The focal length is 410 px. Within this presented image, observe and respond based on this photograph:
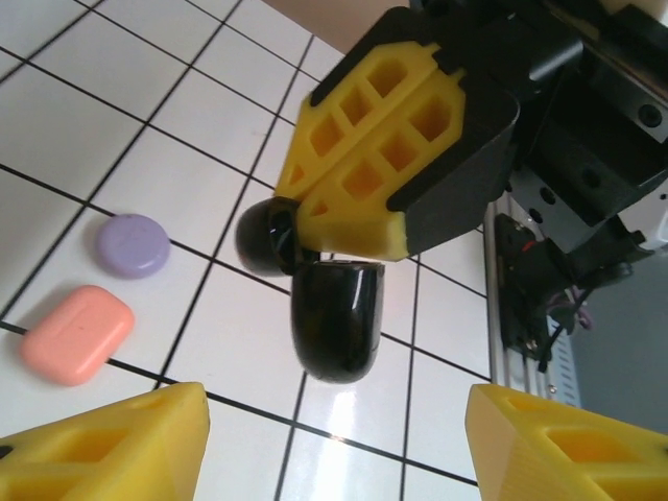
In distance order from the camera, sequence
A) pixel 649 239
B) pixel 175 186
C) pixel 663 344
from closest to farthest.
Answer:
pixel 175 186
pixel 649 239
pixel 663 344

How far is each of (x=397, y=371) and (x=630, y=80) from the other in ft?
1.01

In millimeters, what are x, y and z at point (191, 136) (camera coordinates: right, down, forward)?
(-130, -108, 381)

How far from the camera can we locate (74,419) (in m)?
0.07

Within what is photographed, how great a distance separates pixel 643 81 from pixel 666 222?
0.35 m

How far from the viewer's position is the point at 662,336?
1.793ft

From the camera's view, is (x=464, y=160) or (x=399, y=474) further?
(x=399, y=474)

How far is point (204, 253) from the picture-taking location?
332mm

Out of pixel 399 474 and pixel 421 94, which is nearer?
pixel 421 94

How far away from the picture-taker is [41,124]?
315 millimetres

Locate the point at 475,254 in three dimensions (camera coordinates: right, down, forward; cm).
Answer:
(17.6, 0.2, 50.5)

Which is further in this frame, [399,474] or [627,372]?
[627,372]

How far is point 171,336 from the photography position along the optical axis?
0.29 m

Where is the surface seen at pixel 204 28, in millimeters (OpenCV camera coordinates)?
(-144, -252, 460)

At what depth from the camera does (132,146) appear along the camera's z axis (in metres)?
0.34

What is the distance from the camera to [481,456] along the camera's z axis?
0.272 feet

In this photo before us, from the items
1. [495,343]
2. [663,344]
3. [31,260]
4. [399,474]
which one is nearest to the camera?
[31,260]

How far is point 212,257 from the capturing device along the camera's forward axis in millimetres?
334

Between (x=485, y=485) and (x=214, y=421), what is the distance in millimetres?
235

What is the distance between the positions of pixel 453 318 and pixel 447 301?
0.79 inches

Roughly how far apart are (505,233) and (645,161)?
1.502 ft

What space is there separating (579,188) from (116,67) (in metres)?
0.40

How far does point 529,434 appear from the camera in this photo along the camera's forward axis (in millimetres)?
68
